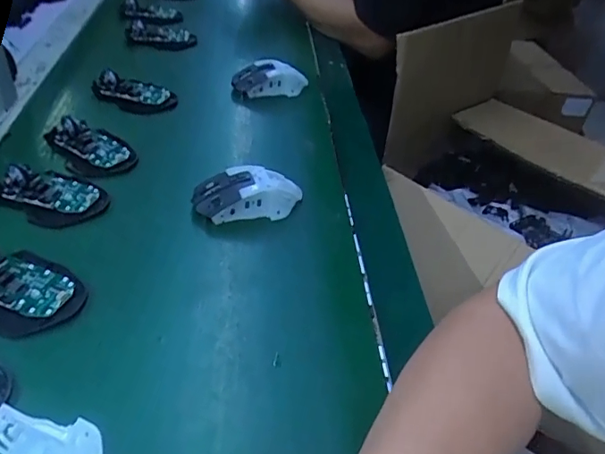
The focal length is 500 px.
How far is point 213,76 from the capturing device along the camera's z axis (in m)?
0.75

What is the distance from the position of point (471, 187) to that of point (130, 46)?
2.015 feet

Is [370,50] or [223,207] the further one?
[370,50]

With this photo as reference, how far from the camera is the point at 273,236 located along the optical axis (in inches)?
19.78

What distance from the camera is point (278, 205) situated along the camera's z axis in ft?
1.71

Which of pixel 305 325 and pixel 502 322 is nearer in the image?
pixel 502 322

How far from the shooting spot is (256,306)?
42.8 centimetres

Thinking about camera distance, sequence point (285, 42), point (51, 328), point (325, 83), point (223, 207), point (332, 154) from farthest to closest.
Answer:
point (285, 42) → point (325, 83) → point (332, 154) → point (223, 207) → point (51, 328)

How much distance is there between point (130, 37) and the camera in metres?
0.83

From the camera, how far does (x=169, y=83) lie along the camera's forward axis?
741 mm

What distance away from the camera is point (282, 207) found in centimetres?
52.4

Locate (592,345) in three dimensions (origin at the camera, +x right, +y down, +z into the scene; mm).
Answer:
(162, 66, 280)

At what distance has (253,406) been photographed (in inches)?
14.50

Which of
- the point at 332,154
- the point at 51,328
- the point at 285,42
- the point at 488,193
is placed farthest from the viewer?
the point at 285,42

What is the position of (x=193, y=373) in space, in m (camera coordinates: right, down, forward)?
(-0.084, 0.112, 0.386)

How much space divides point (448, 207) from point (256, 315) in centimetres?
37.7

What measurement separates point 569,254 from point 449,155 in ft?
1.94

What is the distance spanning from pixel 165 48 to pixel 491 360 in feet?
2.36

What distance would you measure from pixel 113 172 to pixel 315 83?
13.56 inches

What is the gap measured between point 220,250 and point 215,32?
1.829ft

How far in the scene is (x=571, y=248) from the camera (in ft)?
1.09

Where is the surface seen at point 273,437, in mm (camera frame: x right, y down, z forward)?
(-20, 148, 353)

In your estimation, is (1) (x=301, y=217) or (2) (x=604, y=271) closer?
(2) (x=604, y=271)
